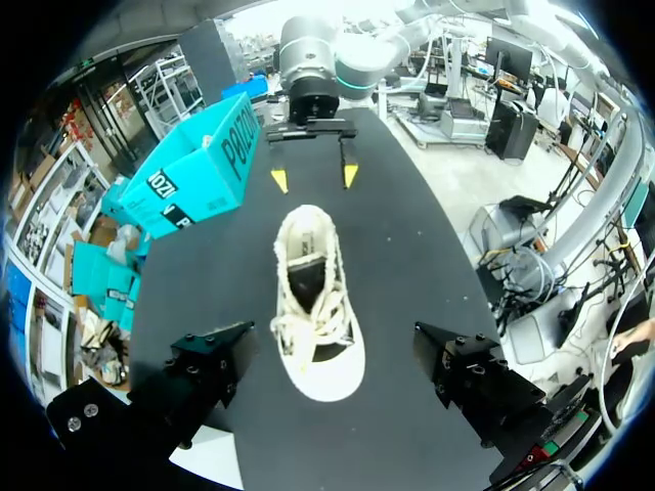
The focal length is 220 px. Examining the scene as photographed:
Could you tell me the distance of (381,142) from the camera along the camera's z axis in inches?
18.82

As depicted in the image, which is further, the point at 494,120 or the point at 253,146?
the point at 494,120

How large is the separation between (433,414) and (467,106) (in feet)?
7.161

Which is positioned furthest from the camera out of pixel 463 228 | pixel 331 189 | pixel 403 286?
pixel 463 228

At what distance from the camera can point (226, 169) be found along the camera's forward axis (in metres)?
0.367

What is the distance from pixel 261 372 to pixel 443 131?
85.87 inches

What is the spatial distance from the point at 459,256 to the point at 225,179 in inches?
16.94

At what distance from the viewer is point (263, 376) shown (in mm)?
243

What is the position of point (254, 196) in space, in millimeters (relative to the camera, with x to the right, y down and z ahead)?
(-169, -116, 430)

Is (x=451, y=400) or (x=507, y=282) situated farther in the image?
(x=507, y=282)

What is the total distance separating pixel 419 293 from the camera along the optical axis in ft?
0.906

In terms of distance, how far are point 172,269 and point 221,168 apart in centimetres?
23.4

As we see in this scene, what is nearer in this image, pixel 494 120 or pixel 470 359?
pixel 470 359

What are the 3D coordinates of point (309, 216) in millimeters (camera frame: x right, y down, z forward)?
(-35, -52, 314)

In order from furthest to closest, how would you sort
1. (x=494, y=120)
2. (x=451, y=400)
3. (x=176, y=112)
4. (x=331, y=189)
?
1. (x=176, y=112)
2. (x=494, y=120)
3. (x=331, y=189)
4. (x=451, y=400)

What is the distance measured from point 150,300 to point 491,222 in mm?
1260

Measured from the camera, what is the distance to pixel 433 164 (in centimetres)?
150.5

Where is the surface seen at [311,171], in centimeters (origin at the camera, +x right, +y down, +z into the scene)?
(-4.8, -17.4, 44.6)

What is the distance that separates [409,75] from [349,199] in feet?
10.986

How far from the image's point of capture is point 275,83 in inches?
46.56

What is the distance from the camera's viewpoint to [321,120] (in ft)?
0.934

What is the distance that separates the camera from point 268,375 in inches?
9.57

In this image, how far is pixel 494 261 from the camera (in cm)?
84.4
